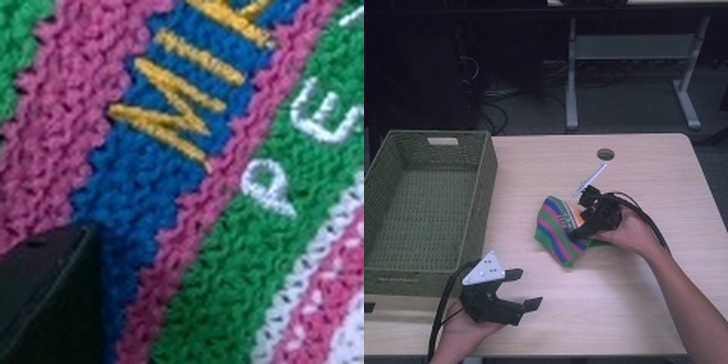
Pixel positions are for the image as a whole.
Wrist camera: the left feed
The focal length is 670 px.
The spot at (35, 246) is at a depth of 8.9cm.
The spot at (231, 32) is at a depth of 10.3cm.
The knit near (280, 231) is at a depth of 9.0cm.
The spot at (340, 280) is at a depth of 8.9cm.
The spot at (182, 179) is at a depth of 10.7cm.
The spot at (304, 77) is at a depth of 9.1cm.
